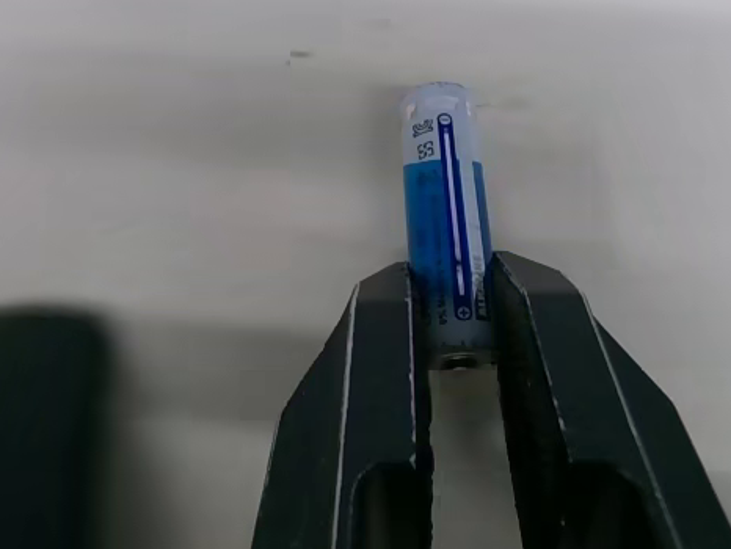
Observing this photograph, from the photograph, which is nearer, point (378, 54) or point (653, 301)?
point (653, 301)

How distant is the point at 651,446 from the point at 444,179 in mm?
55

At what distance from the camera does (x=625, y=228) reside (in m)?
0.106

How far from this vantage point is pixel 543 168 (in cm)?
11.1

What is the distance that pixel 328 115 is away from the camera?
0.393 feet

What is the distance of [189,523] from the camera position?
0.091 meters

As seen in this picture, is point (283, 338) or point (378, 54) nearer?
point (283, 338)

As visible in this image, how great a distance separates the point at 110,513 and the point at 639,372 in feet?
0.250

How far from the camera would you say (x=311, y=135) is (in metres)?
0.118

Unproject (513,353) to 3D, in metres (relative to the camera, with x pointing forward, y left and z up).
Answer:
(0.077, -0.019, -0.010)

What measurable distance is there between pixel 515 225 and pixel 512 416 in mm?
41

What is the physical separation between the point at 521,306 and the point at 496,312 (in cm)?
1.4

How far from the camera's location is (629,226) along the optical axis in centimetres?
10.6

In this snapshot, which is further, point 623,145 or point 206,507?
point 623,145

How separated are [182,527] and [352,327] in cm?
4.2

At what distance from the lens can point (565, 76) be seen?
12.1 centimetres

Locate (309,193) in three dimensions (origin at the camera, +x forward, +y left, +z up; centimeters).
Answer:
(11.2, 1.0, 1.5)

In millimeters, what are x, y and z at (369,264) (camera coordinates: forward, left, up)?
(104, -1, 2)

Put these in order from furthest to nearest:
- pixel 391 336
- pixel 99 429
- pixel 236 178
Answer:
pixel 236 178
pixel 99 429
pixel 391 336

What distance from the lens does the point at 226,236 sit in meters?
0.111

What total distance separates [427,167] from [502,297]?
0.029 metres

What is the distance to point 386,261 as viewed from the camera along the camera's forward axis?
0.341ft

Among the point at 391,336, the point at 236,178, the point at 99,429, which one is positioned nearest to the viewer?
the point at 391,336
